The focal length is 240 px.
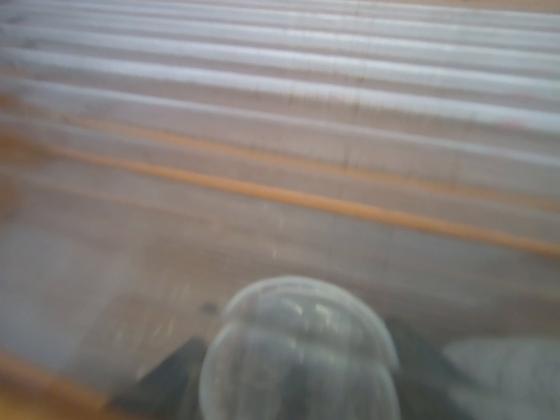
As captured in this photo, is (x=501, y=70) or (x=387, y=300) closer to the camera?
(x=387, y=300)

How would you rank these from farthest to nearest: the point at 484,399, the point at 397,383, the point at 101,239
1. the point at 101,239
2. the point at 484,399
3. the point at 397,383

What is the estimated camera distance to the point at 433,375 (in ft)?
0.216

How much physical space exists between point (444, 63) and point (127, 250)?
392mm

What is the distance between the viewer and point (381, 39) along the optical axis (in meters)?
0.280

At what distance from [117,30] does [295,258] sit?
0.454 metres

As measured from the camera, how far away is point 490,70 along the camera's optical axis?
26.5 cm

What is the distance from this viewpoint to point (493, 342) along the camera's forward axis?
140 millimetres

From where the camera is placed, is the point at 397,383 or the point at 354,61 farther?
the point at 354,61

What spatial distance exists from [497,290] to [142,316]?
24.7 centimetres

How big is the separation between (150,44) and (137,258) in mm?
350

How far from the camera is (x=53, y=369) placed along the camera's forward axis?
161 mm

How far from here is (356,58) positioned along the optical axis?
305 mm

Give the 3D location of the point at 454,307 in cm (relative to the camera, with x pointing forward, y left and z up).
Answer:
(15.2, -11.8, -6.2)

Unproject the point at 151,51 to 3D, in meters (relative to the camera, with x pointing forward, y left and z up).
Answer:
(0.387, 0.206, 0.238)

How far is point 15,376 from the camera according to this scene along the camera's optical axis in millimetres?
162

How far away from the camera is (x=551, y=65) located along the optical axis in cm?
24.3

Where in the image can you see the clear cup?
[299, 363]
